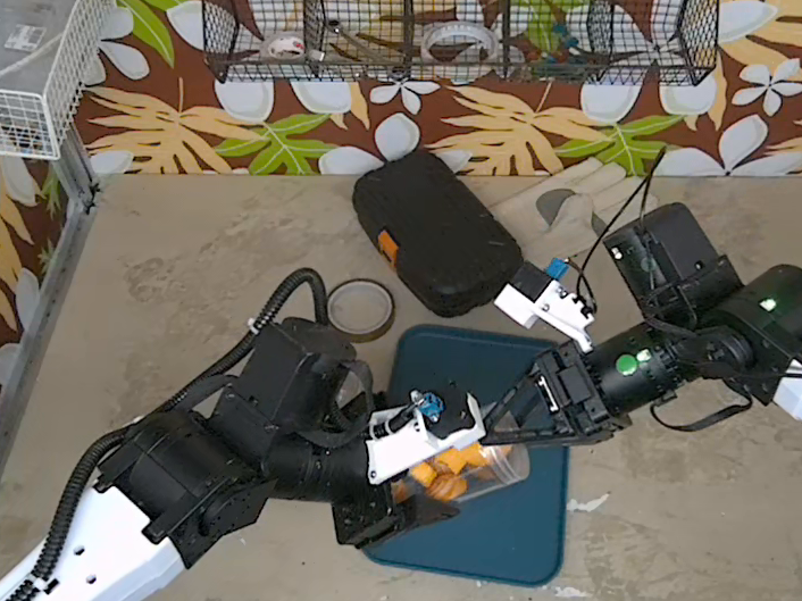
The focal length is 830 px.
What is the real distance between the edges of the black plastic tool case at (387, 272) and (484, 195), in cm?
17.4
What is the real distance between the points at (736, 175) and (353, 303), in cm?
61.9
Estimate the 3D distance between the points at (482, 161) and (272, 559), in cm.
64.7
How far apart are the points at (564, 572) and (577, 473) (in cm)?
11.4
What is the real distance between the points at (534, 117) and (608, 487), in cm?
53.1
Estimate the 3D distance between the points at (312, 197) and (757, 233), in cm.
64.2
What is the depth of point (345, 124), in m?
1.199
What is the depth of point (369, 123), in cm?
119.8
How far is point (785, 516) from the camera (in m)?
0.921
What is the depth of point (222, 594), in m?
0.862
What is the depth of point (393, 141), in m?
1.216
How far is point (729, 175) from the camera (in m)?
1.278
